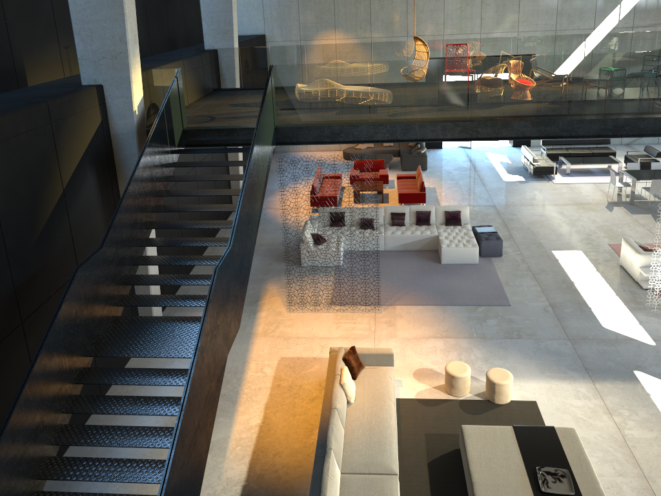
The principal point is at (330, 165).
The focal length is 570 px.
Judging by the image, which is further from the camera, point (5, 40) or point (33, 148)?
point (5, 40)

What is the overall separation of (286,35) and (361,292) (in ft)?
44.9

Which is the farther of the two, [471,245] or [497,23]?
[497,23]

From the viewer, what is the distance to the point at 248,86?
1215 inches

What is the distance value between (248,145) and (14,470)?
6165 millimetres

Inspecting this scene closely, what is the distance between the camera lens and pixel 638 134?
9.95m

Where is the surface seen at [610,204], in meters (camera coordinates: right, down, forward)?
(8.11, 1.14, 16.41)

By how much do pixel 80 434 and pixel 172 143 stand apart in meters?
4.97

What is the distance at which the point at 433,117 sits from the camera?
567 inches

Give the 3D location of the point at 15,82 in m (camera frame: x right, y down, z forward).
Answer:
(-5.10, -1.34, 9.17)

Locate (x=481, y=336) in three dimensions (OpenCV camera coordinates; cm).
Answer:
(277, 313, 1037)

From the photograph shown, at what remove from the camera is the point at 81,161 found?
28.4ft

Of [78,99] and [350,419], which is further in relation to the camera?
[78,99]

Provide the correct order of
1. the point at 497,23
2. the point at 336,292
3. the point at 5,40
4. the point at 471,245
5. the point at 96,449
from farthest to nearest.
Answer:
the point at 497,23
the point at 471,245
the point at 336,292
the point at 5,40
the point at 96,449

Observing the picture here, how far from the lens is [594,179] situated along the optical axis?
18.5 metres

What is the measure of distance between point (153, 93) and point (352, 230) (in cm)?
1170

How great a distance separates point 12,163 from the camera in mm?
7037

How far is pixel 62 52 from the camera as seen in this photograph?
10522 mm

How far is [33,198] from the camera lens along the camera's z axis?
7.43 m

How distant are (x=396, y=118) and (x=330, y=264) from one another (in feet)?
14.7

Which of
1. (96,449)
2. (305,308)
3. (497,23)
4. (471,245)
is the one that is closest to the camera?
(96,449)

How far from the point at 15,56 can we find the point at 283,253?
7.49m

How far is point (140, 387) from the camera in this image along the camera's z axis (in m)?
9.40
